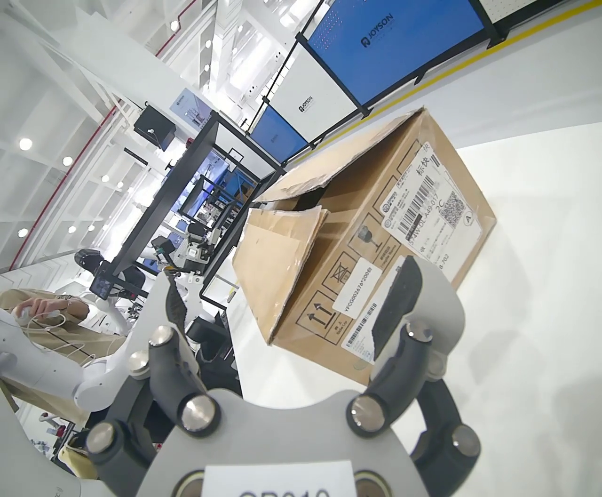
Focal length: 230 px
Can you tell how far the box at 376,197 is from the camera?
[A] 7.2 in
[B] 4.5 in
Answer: A
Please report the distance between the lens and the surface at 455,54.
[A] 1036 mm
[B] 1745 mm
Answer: B
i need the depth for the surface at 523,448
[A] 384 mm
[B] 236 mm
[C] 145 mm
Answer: C
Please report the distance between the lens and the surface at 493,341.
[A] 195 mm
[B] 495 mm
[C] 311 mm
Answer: A
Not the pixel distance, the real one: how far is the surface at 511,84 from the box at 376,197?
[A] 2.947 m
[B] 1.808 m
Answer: B
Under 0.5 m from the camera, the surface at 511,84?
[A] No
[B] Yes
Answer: A
